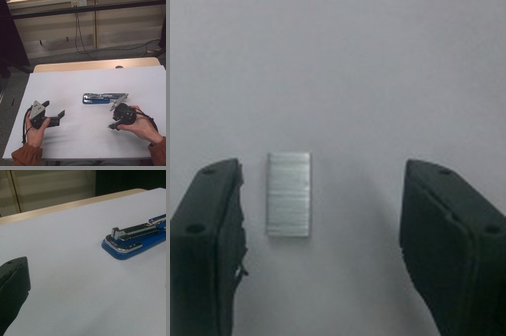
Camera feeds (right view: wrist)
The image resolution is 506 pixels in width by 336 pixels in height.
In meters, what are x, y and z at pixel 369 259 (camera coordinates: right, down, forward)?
(0.009, 0.027, 0.130)

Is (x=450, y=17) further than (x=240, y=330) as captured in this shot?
Yes

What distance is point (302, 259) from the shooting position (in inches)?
5.08

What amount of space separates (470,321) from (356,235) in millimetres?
60

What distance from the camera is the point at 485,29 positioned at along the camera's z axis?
145 millimetres

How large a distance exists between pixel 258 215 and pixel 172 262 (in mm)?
62

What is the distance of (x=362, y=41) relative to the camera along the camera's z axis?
142 millimetres

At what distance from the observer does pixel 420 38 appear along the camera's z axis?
143 mm

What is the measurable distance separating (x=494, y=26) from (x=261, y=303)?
4.44 inches

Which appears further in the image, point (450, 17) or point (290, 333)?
point (450, 17)

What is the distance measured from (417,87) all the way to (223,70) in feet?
0.204

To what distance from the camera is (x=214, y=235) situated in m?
0.070

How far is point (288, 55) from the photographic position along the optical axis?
14.0 centimetres

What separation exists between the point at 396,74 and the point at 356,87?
0.52 inches

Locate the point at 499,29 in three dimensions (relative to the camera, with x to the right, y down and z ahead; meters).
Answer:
(0.051, -0.044, 0.145)

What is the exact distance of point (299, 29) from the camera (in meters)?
0.142

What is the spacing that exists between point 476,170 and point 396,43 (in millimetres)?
47

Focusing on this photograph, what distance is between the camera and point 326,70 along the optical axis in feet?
0.459

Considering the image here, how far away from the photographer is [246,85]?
0.452 feet

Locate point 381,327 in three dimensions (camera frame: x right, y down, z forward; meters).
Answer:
(0.012, 0.045, 0.126)
